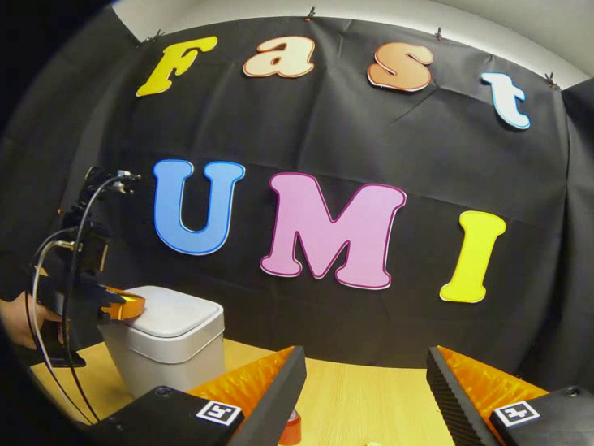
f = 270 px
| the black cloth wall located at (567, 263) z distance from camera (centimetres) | 48 |
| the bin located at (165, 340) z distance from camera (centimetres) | 29 |
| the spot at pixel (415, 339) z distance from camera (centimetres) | 64 |
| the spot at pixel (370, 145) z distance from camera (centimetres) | 64 |
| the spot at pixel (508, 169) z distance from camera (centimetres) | 57 |
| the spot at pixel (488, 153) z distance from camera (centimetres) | 58 |
